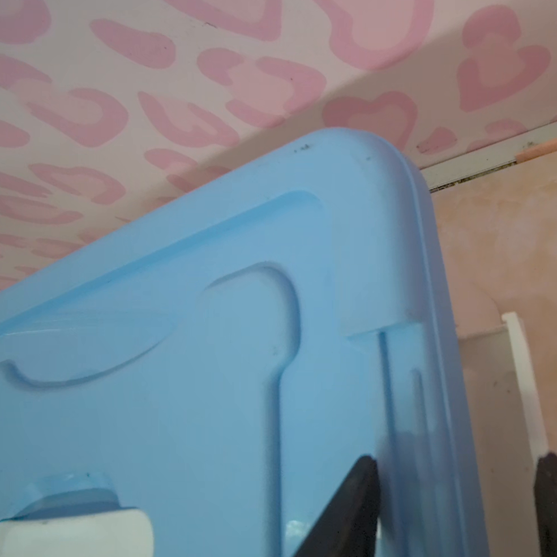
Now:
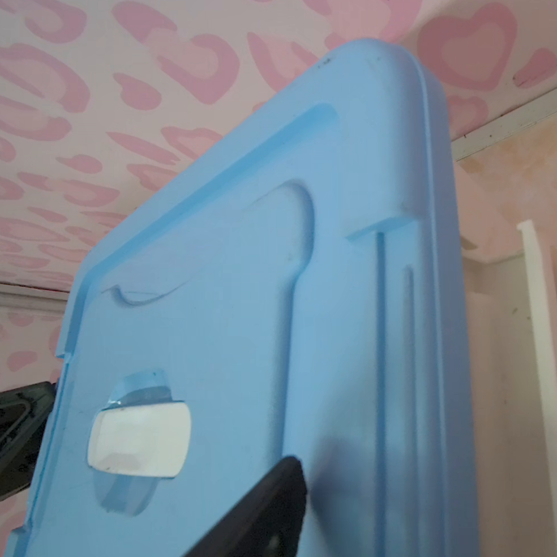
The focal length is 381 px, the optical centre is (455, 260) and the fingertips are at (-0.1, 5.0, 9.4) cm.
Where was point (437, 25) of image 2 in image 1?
[342, 103]
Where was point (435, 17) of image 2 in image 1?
[339, 96]
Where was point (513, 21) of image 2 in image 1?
[414, 106]
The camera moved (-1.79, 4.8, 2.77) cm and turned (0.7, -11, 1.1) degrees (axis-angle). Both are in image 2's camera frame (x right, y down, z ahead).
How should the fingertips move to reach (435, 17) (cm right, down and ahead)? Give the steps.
Same point in image 1: (339, 96)
Lens distortion: small
Without the rotation = (339, 96) rotated by (-0.7, 11, -1.1) degrees = (413, 109)
Disparity in y = 109 - 17 = 92 px
Pixels from centre = 109 - 260 = -151 px
Depth = (focal length * move down - pixels from centre * move ahead) / disparity = (381 * 4.8 - (-151) * 2.77) / 92 = (1828.8 - (-418.27)) / 92 = 2247.07 / 92 = 24.4 cm
Right of the camera ≈ -1.3 cm
Down from the camera ≈ -14.6 cm
From the fingertips = (right, down, depth) - fingertips = (-1.3, -14.6, 24.4) - (-0.1, 5.0, 9.4) = (-1.2, -19.6, 15.0) cm
Would the fingertips close on that exact spot? no
